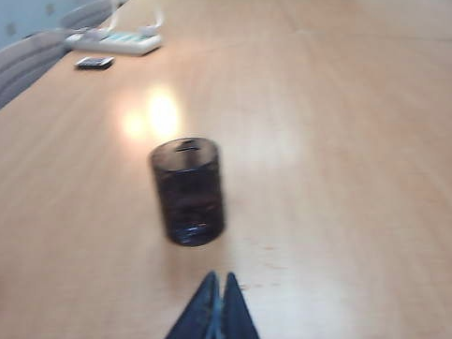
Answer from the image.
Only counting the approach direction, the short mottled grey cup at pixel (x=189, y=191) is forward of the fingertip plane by 0.272 metres.
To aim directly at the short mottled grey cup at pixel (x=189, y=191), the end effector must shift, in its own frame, down.
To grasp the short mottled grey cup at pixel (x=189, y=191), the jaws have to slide left.
